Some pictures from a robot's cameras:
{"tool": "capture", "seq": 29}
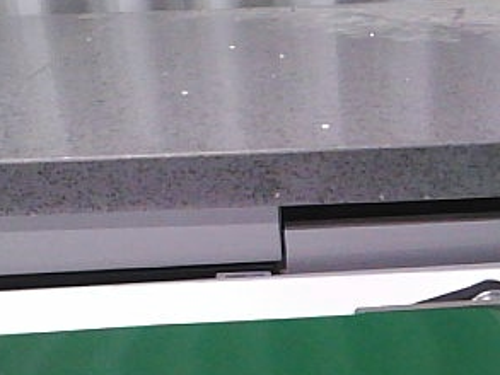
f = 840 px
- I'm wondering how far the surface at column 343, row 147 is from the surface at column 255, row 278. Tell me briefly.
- ~0.112 m
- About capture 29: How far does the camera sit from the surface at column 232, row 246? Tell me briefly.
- 0.580 m from the camera.
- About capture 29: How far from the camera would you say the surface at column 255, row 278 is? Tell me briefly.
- 0.575 m.
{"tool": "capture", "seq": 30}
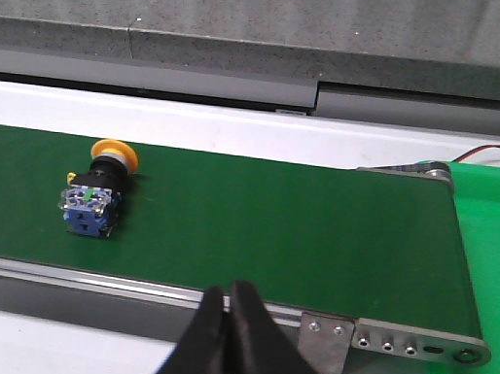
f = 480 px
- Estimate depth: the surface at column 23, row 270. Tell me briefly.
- Estimated at 0.333 m.
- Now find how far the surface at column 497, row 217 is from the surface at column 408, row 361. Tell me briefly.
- Somewhere around 0.194 m.
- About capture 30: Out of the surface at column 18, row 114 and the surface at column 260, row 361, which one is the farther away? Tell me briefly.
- The more distant is the surface at column 18, row 114.
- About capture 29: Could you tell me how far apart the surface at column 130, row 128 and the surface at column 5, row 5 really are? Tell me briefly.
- It comes to 0.570 m.
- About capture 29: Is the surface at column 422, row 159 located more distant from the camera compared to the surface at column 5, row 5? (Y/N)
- N
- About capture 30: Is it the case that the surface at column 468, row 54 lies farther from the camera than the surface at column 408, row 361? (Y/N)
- Y
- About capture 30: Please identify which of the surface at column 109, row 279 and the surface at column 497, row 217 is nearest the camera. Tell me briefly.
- The surface at column 109, row 279.
